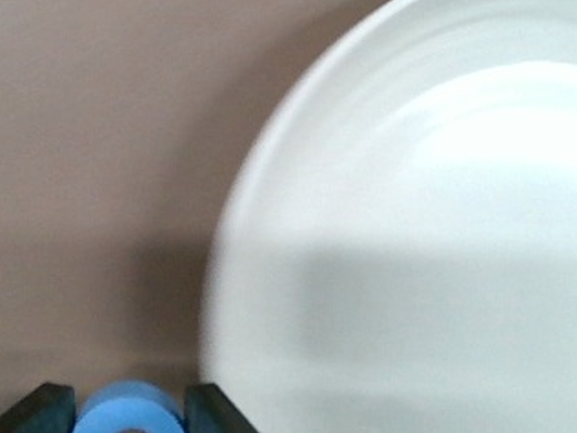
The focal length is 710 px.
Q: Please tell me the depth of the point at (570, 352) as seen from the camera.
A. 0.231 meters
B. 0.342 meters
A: A
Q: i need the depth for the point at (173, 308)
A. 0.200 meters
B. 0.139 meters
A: A
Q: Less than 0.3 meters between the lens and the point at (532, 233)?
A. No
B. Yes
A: B
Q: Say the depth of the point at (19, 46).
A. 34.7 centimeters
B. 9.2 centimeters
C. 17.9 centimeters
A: C
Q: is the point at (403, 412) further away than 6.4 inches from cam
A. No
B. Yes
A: B
